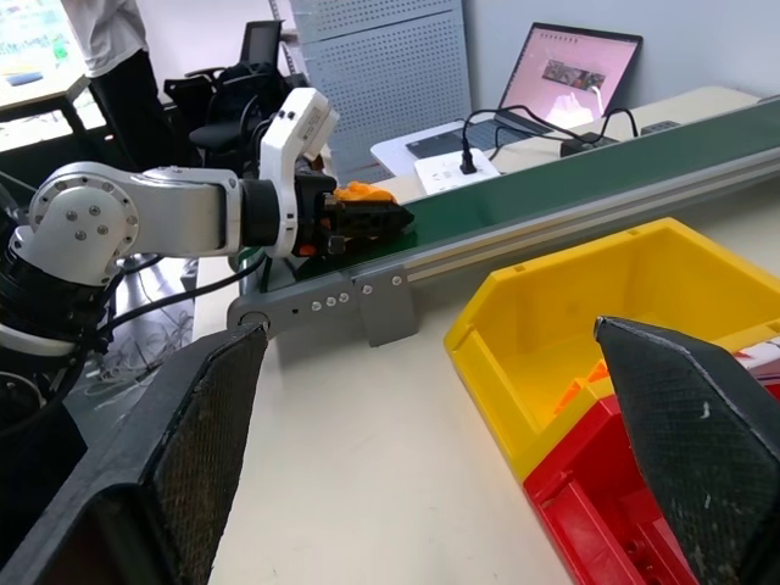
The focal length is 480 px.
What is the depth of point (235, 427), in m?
0.08
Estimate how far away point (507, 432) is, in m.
0.27
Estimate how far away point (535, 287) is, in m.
0.32
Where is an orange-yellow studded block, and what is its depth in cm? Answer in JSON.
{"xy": [521, 341], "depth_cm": 34.5}
